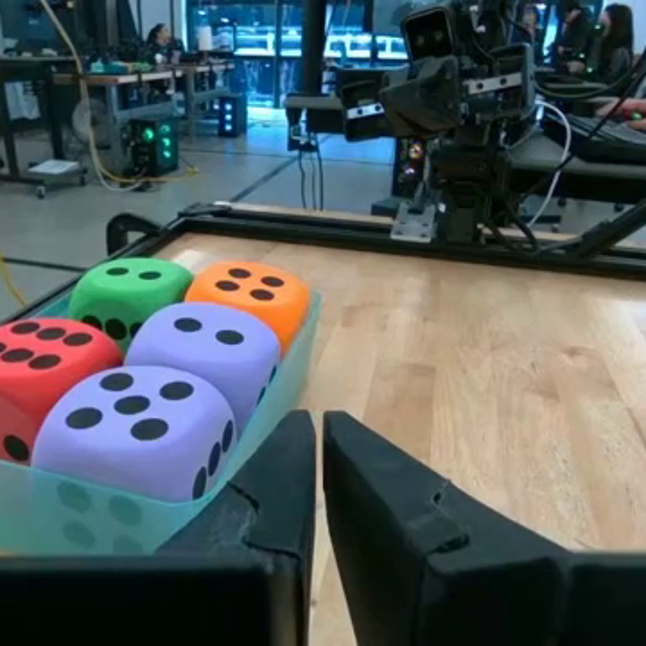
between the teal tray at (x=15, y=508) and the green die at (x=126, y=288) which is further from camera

The green die lies farther out.

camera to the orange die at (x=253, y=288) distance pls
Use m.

Approximately 0.41 m.

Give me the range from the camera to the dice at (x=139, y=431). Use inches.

The camera is 10 in from the dice at (x=139, y=431).

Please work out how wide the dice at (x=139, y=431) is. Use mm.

85 mm wide.

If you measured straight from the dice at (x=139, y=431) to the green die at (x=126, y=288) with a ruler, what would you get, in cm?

My estimate is 16 cm.

